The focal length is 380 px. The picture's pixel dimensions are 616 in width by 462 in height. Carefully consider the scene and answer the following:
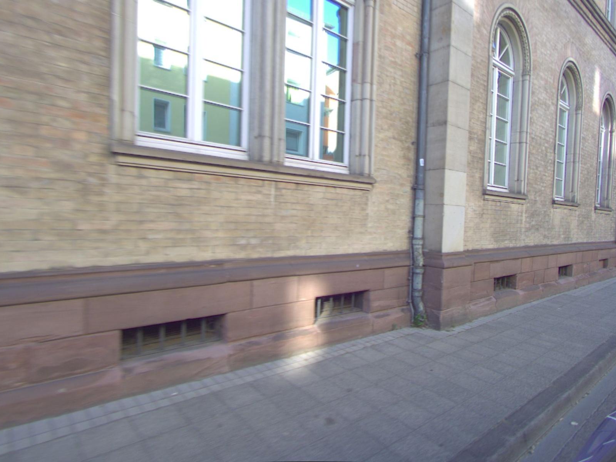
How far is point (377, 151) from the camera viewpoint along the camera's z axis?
14.9 feet

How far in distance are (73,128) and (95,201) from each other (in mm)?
493

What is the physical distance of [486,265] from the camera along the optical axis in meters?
5.60

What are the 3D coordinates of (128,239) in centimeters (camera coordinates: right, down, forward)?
(-134, 6, 287)

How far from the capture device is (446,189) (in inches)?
191

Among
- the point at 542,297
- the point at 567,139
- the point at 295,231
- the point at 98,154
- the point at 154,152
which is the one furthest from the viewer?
the point at 567,139

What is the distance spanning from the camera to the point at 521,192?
20.8ft

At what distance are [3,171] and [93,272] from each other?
0.81 metres

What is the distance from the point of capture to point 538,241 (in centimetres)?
699

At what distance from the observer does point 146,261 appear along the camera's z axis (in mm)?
2965

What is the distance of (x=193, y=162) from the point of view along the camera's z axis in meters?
3.13

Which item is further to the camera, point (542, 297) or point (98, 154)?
point (542, 297)

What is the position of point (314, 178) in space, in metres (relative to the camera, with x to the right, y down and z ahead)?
(0.07, -0.52, 3.94)

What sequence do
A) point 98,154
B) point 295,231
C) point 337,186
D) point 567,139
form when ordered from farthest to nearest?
point 567,139 → point 337,186 → point 295,231 → point 98,154

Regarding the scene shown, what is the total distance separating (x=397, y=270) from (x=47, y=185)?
12.1ft

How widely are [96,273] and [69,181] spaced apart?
2.09ft

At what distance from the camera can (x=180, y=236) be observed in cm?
310

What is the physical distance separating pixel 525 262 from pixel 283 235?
4804 millimetres

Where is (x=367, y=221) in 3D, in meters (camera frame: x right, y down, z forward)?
(0.70, -0.11, 4.48)

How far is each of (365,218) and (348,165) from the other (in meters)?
0.65

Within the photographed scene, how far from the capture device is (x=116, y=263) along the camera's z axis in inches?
111

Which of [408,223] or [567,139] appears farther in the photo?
[567,139]
